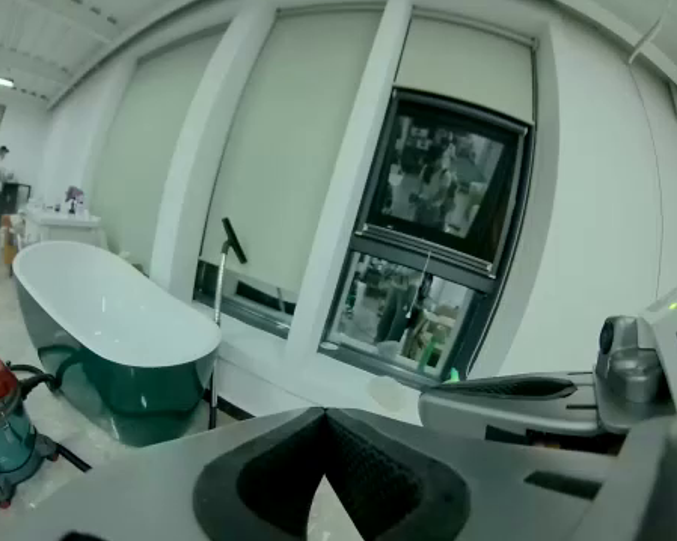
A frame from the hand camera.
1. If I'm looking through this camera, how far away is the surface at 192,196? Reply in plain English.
Looking through the camera, the surface at 192,196 is about 111.6 cm away.
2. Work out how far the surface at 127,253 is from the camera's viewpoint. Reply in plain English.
In camera coordinates, the surface at 127,253 has a depth of 129.9 cm.
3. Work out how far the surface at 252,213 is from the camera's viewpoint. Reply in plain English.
In camera coordinates, the surface at 252,213 has a depth of 117.7 cm.
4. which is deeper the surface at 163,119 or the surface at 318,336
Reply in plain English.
For the surface at 163,119 versus the surface at 318,336, the deeper object is the surface at 163,119.
